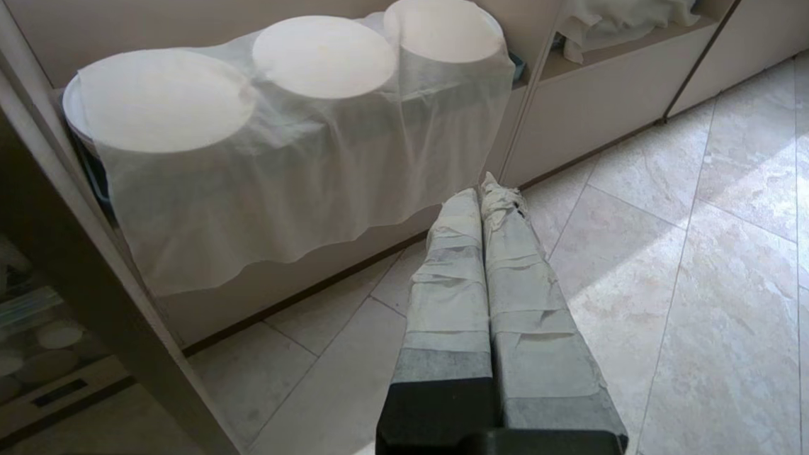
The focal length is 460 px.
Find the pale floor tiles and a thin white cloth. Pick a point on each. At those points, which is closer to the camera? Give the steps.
Pale floor tiles: at (731, 251), depth ≈ 141.1 cm
Thin white cloth: at (270, 146), depth ≈ 70.8 cm
Depths: 70.8 < 141.1
Closer: thin white cloth
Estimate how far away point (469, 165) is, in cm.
108.2
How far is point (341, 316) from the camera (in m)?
1.052
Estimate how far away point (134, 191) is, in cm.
61.6
